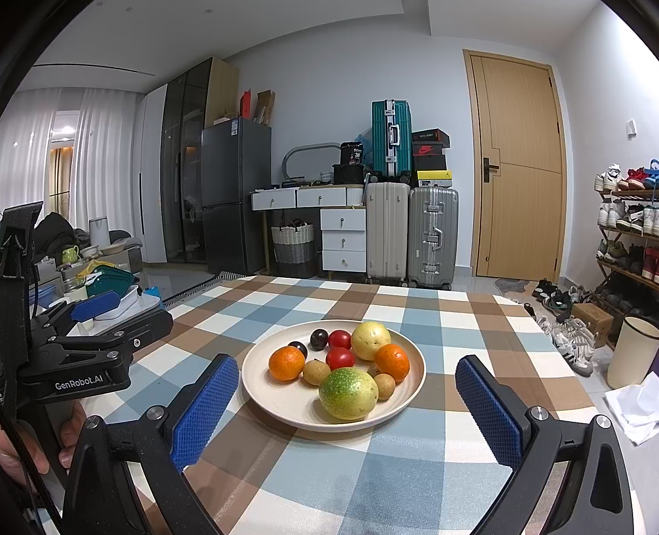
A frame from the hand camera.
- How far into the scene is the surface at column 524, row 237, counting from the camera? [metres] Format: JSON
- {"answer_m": 1.89}
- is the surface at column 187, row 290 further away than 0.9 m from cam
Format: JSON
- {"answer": true}
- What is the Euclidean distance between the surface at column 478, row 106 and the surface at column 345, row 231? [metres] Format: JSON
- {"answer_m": 1.67}
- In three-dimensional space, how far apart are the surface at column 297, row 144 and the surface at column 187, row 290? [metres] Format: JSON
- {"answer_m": 1.65}
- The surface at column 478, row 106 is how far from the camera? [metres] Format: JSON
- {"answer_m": 1.75}
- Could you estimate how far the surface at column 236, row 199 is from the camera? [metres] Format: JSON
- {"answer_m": 2.12}
